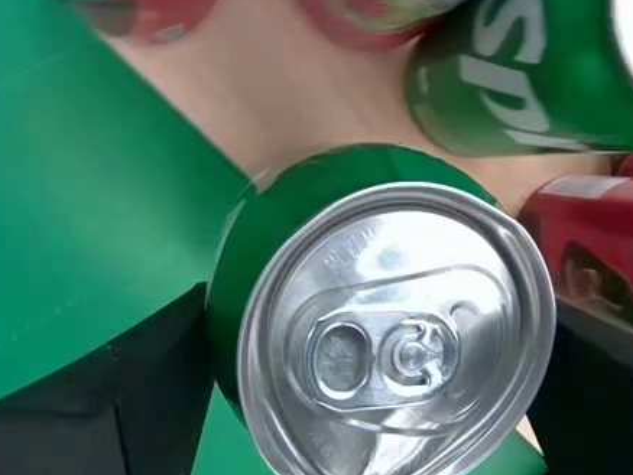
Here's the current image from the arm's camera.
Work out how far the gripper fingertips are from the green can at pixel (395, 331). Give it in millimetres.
36 millimetres
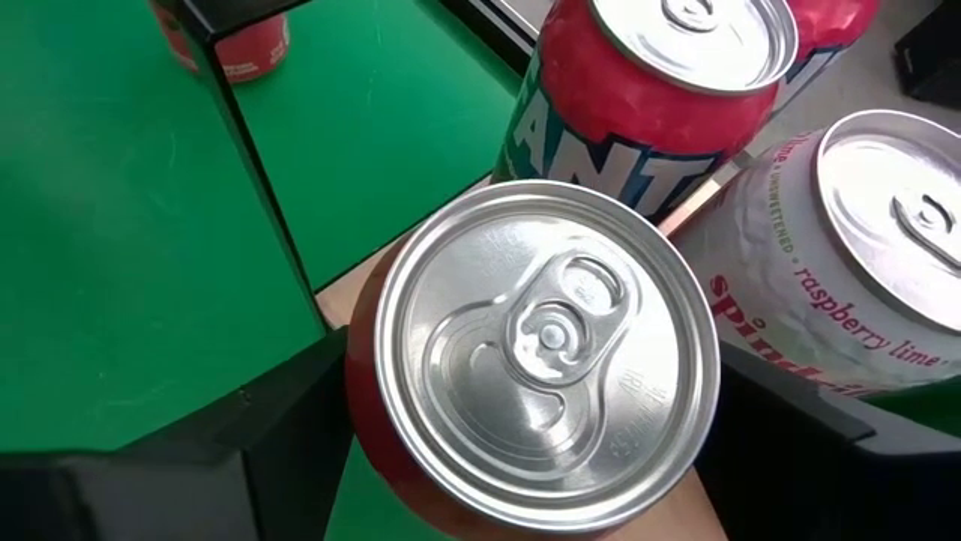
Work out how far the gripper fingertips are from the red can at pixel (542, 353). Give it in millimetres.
38 millimetres
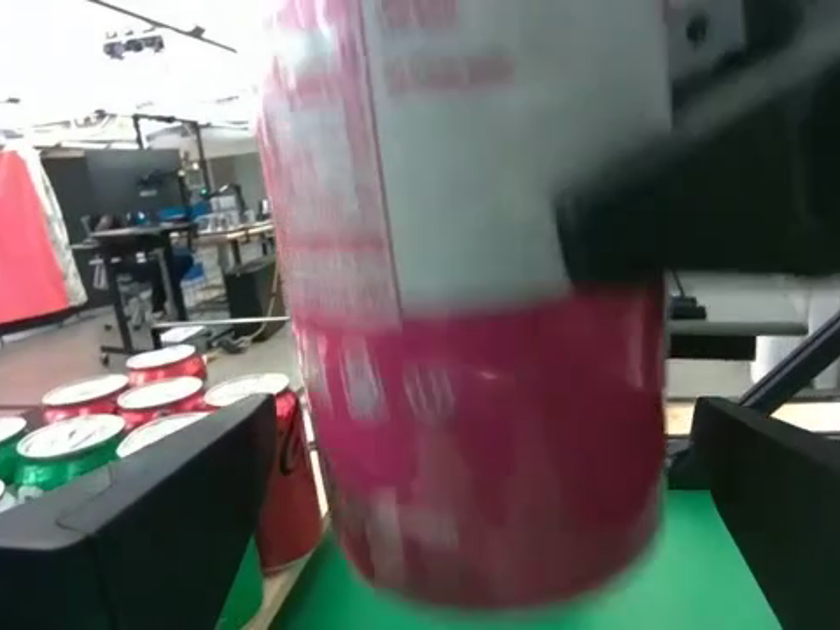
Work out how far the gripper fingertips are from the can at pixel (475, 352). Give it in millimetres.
38 millimetres
